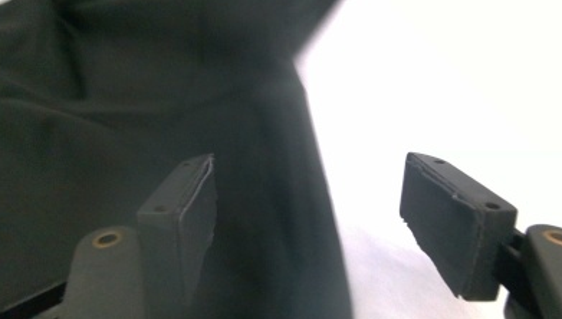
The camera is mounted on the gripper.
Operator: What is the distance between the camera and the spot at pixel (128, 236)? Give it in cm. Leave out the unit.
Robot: 6.5
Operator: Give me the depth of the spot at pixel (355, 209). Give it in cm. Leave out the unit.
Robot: 13.5
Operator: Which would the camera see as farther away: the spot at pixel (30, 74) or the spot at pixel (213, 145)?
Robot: spot at pixel (30, 74)
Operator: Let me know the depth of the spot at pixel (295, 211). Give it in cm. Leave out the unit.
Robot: 12.6
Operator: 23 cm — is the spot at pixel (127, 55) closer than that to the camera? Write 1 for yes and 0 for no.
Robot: 1
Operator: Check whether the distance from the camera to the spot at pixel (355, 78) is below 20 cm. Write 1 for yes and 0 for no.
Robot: 1
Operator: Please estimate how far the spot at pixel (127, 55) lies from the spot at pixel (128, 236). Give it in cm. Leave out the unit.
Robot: 15.1
